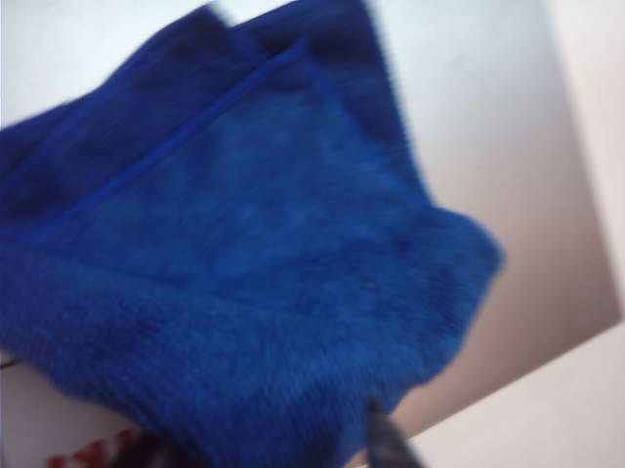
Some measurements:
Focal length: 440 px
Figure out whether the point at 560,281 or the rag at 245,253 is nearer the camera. The rag at 245,253.
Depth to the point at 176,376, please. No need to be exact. 13 centimeters.
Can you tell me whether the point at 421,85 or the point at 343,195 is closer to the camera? The point at 343,195.
